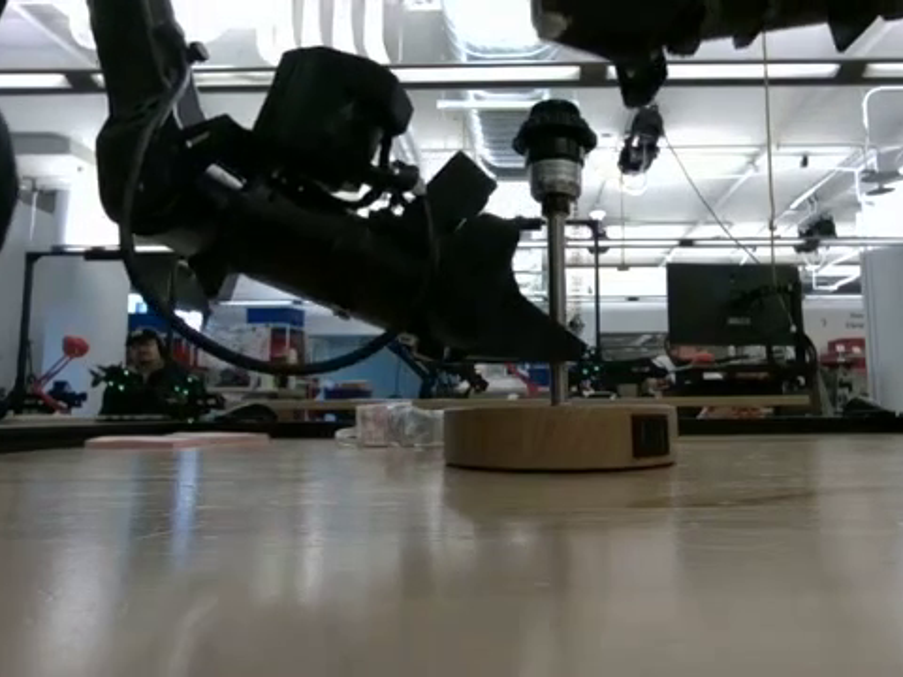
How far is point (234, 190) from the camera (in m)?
0.363
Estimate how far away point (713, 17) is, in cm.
38.1
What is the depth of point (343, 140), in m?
0.330
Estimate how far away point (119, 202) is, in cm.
31.7
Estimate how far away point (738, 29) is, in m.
0.401
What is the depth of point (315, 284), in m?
0.332
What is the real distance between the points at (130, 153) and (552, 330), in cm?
24.3
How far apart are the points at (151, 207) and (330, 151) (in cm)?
9.7
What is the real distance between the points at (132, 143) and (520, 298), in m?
0.219
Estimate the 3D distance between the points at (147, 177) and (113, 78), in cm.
7.8
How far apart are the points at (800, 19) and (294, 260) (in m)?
0.358
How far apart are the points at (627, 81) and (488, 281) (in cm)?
28.7
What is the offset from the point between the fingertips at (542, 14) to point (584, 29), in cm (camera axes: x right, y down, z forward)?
2.8, 0.3, 1.4
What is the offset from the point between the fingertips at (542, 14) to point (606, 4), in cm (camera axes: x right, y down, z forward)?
3.8, 0.5, -2.0
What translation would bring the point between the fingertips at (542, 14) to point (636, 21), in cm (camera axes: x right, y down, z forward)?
5.7, 1.2, -1.5
